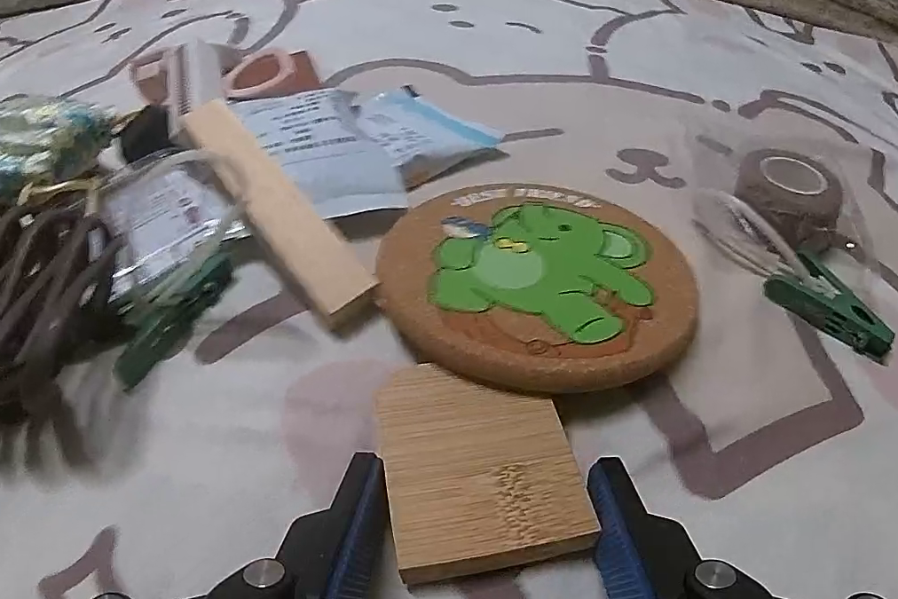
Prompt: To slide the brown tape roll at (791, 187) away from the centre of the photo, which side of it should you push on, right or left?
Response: left

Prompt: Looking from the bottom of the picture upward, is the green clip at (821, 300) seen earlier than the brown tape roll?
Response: yes

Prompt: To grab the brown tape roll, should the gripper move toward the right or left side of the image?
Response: right

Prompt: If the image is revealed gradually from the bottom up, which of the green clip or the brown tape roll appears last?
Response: the brown tape roll

